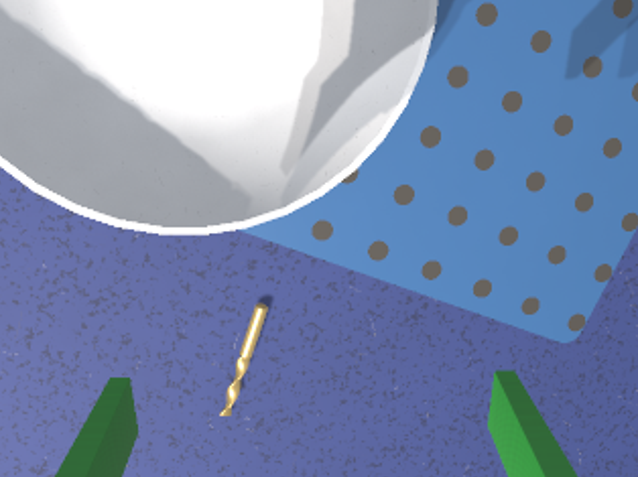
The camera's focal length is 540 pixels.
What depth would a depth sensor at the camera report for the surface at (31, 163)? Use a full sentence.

The camera depth at the surface at (31, 163) is 7.6 inches.

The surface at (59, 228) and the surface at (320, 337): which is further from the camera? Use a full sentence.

Between the surface at (320, 337) and the surface at (59, 228), the one that lies farther from the camera is the surface at (320, 337).

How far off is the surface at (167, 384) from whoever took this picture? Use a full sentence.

The surface at (167, 384) appears at a camera distance of 10.8 inches.

